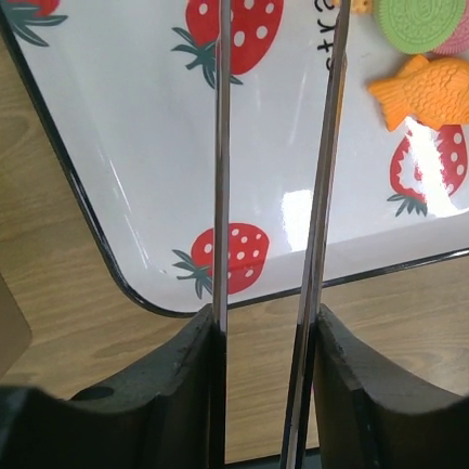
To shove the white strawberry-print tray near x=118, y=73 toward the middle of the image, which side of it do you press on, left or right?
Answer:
Left
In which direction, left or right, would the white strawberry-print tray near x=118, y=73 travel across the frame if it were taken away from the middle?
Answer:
Left
